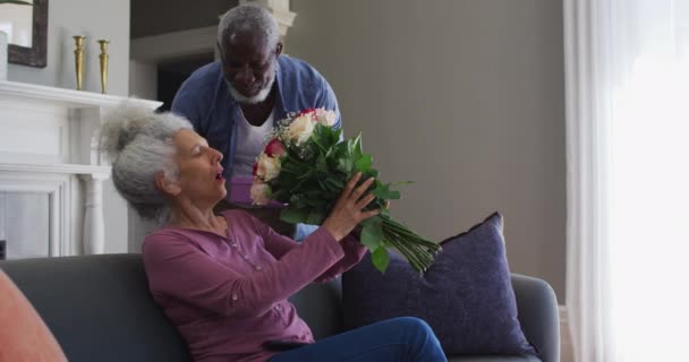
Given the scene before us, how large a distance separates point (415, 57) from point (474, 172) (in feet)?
2.47

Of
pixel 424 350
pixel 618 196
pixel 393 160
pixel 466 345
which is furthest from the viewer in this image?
pixel 393 160

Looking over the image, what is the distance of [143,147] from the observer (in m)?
1.89

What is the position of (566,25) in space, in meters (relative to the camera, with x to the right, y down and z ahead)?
(1.11, -0.78, 4.01)

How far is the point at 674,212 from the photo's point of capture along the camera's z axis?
3.73 m

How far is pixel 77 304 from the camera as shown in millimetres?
1652

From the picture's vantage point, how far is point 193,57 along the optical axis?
632cm

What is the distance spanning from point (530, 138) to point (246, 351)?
2.78 m

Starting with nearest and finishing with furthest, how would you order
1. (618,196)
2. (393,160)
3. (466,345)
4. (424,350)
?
1. (424,350)
2. (466,345)
3. (618,196)
4. (393,160)

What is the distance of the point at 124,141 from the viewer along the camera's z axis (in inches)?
75.5

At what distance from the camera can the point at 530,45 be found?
13.9 ft

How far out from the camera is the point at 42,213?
4117mm

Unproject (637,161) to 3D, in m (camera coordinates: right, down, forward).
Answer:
(1.40, -0.09, 3.83)

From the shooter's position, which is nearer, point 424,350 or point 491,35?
point 424,350

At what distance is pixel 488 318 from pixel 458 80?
217 centimetres

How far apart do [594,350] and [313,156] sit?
259cm

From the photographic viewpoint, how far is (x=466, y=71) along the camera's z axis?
14.4ft

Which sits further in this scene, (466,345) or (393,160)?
(393,160)

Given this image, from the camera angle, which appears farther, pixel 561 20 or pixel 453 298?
pixel 561 20

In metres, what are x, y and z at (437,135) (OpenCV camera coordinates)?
(0.52, -0.26, 4.48)

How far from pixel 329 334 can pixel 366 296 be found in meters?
0.17

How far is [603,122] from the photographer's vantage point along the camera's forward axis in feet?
12.8

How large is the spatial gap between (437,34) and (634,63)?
1.11 meters
